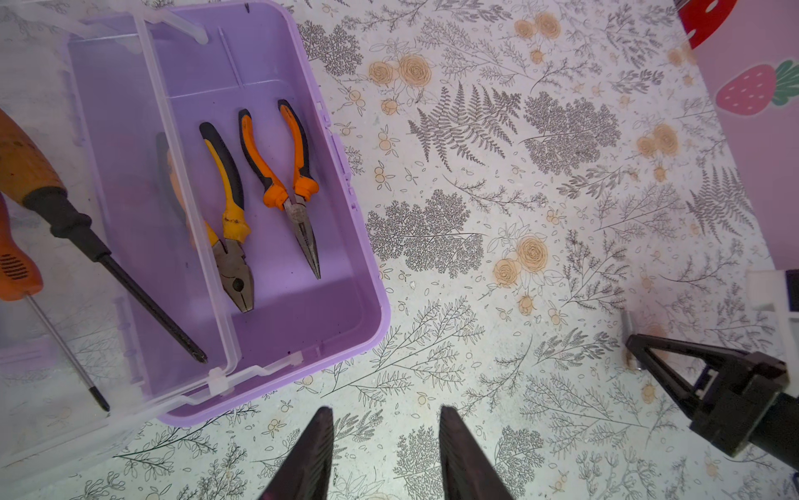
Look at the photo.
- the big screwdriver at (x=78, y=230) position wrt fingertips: 17.5 centimetres left, 3.2 centimetres up, 9.1 centimetres forward.
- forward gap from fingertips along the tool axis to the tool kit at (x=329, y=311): 15.2 centimetres.
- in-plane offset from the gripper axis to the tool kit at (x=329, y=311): 5.1 centimetres left, 6.6 centimetres down.
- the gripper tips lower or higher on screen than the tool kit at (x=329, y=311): Lower.
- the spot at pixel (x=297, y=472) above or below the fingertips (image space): Below.
